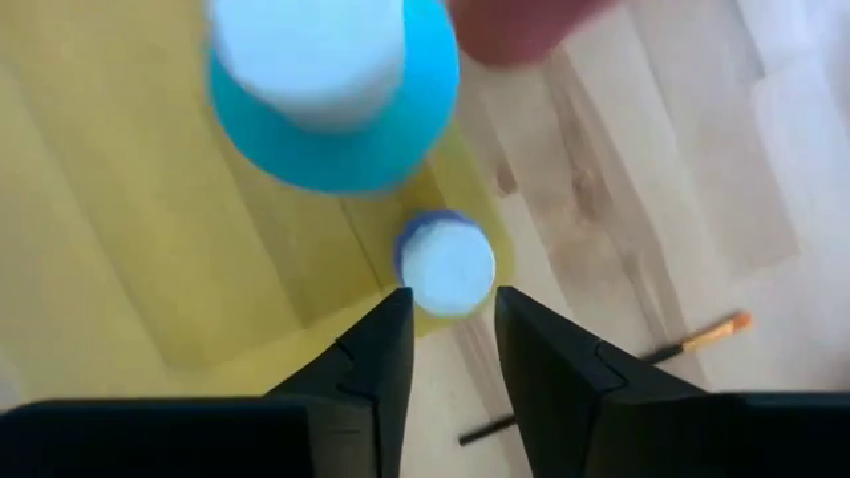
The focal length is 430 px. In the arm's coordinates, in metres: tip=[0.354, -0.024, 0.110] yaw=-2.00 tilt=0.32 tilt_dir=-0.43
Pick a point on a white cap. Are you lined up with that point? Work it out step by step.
White cap: at (446, 252)
Spot straight below the gripper: (459, 298)
Gap right in the picture ≈ -0.004 m
Gap up in the picture ≈ 0.014 m
Picture right, in the arm's axes = (cos(yaw), sin(yaw)) = (cos(-2.00), sin(-2.00)) = (-0.416, -0.909)
Picture up, in the arm's axes = (-sin(yaw), cos(yaw)) = (0.909, -0.416)
Move = gap right × picture right + gap up × picture up = -0.004 × (-0.416, -0.909) + 0.014 × (0.909, -0.416) = (0.014, -0.002) m
Goal = tip + move = (0.354, -0.024) + (0.014, -0.002) = (0.368, -0.026) m
Distance to move = √(0.014² + (-0.002)²) = 0.014 m
Lined up (within 0.02 m)? 0.014 < 0.02, so yes
